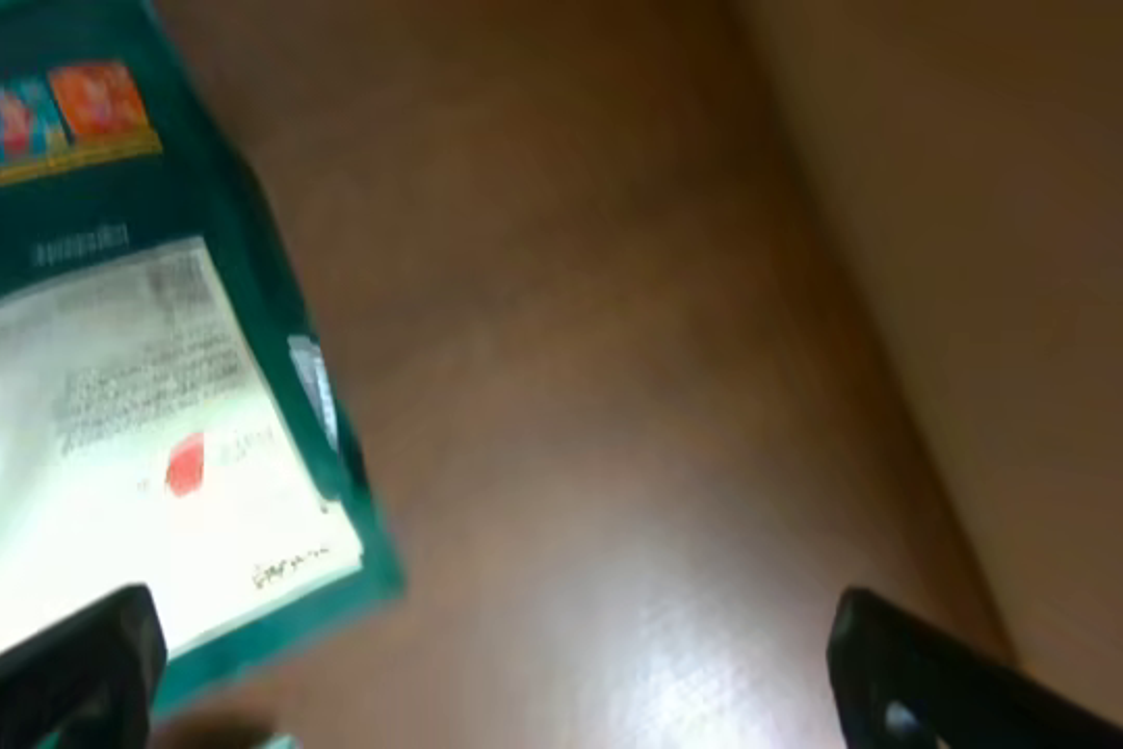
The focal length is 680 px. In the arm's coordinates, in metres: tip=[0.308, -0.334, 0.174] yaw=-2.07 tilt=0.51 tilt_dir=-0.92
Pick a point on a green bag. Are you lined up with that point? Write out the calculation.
Green bag: pixel (84, 394)
Where the gripper would land: (396, 475)
Offset right in the picture ≈ -0.091 m
Offset up in the picture ≈ 0.031 m
Picture right, in the arm's axes = (cos(yaw), sin(yaw)) = (cos(-2.07), sin(-2.07)) = (-0.479, -0.878)
Picture up, in the arm's axes = (-sin(yaw), cos(yaw)) = (0.878, -0.479)
Move = offset right × picture right + offset up × picture up = -0.091 × (-0.479, -0.878) + 0.031 × (0.878, -0.479) = (0.071, 0.065) m
Goal = tip + move = (0.308, -0.334) + (0.071, 0.065) = (0.379, -0.269) m
Length of the move = √(0.071² + 0.065²) = 0.096 m
Lined up (within 0.02 m)? 0.096 ≥ 0.02, so no
